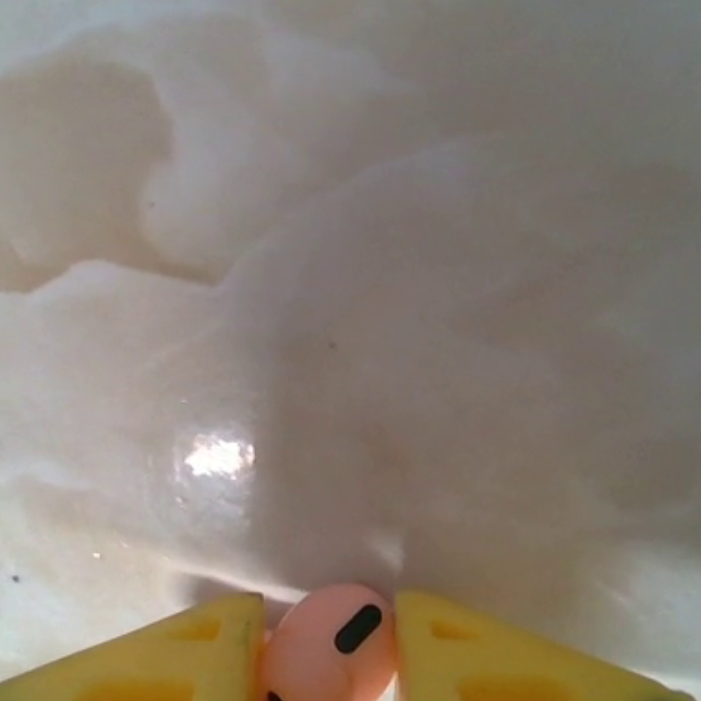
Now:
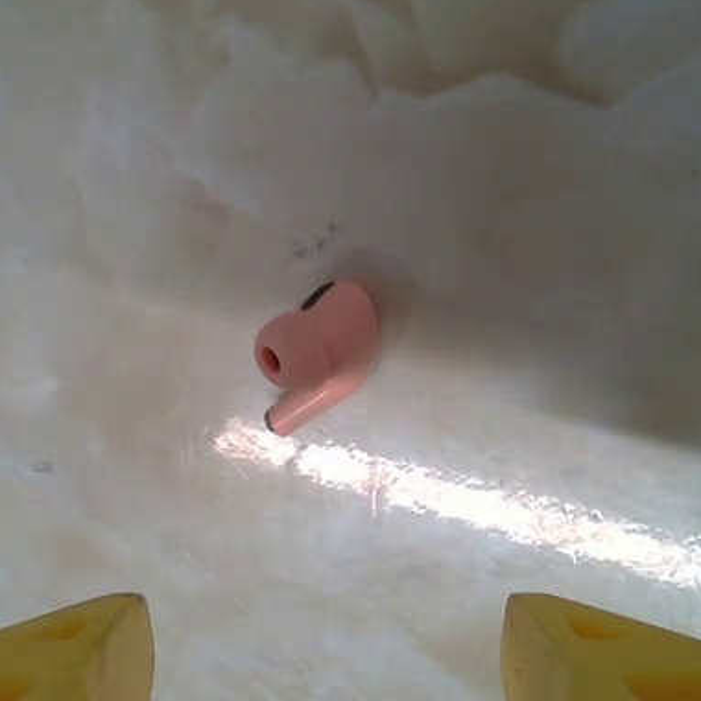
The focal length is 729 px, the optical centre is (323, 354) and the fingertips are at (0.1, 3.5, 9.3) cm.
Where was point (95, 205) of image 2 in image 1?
out of view
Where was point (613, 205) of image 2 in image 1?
[259, 389]
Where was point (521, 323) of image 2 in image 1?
[210, 522]
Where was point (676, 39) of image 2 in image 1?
[262, 198]
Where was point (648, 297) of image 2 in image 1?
[328, 482]
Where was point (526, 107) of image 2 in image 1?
[134, 294]
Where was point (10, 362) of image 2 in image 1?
out of view
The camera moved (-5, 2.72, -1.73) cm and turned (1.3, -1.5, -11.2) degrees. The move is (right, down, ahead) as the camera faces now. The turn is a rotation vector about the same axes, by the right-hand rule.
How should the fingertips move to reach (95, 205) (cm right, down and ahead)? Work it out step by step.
Match in image 1: out of view, so can't triangulate
Estimated depth ≈ 13.9 cm
Right of the camera = (x − centre x) × depth ÷ focal length = (95 − 323) × 13.9 ÷ 729 = -4.3 cm
Down from the camera = (y − centre y) × depth ÷ focal length = (205 − 354) × 13.9 ÷ 729 = -2.8 cm
Offset = (right, down, depth) − fingertips = (-4.3, -2.8, 13.9) − (0.1, 3.5, 9.3) = (-4.4, -6.3, 4.6) cm
Between the fingers? no
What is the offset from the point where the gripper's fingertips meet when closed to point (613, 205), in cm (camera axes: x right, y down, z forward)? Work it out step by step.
Match in image 1: (259, 389)
Lens distortion: small
With the camera's turn undone = (259, 389) rotated by (-1.3, 1.5, 11.2) degrees = (271, 394)
Disparity in x = 271 − 613 = -342 px
Pixels from centre = 271 − 323 = -52 px
Depth = (focal length × move right − pixels from centre × move ahead) ÷ disparity = (729 × (-5) − (-52) × (-1.73)) ÷ (-342) = (-3645 − 89.96) ÷ (-342) = -3734.96 ÷ (-342) = 10.9 cm
Right of the camera = (x − centre x) × depth ÷ focal length = (613 − 323) × 10.9 ÷ 729 = 4.3 cm
Down from the camera = (y − centre y) × depth ÷ focal length = (205 − 354) × 10.9 ÷ 729 = -2.2 cm
Offset = (right, down, depth) − fingertips = (4.3, -2.2, 10.9) − (0.1, 3.5, 9.3) = (4.2, -5.7, 1.6) cm
Between the fingers? no
